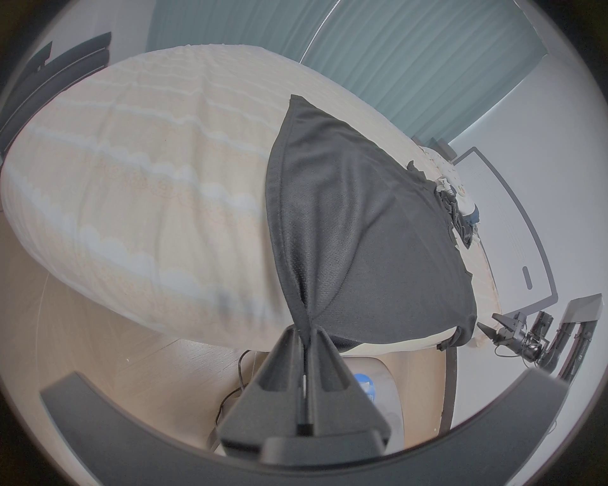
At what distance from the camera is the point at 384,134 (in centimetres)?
57.6

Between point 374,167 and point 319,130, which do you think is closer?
point 319,130

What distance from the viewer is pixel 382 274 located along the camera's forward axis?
0.167m

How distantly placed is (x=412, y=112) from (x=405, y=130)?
0.211m

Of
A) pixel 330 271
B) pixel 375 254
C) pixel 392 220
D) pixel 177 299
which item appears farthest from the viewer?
pixel 392 220

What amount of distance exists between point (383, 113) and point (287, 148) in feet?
5.673

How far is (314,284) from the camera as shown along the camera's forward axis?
0.120 m

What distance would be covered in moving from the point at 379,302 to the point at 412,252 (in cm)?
11.8

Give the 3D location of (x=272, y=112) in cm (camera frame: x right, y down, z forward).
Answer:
(-5.1, -21.7, 22.5)

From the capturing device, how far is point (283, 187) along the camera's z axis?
6.15 inches

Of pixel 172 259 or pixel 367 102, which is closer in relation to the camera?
pixel 172 259

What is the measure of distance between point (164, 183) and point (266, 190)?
87 millimetres

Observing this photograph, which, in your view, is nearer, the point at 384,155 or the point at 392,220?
the point at 392,220

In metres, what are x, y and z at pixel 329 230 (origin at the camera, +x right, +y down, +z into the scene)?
(0.025, -0.012, 0.156)

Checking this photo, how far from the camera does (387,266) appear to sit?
0.574 feet

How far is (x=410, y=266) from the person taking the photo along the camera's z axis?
200 millimetres

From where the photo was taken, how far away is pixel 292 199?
153mm

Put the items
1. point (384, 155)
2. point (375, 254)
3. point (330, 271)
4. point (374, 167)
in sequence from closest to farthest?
1. point (330, 271)
2. point (375, 254)
3. point (374, 167)
4. point (384, 155)

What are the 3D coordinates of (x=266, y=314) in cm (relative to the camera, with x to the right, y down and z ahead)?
(-2.6, 5.1, 11.0)

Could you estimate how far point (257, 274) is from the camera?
11.4 centimetres

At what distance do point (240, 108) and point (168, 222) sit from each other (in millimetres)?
209

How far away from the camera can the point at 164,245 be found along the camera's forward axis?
9.0 cm

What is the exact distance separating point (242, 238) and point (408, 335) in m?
0.210
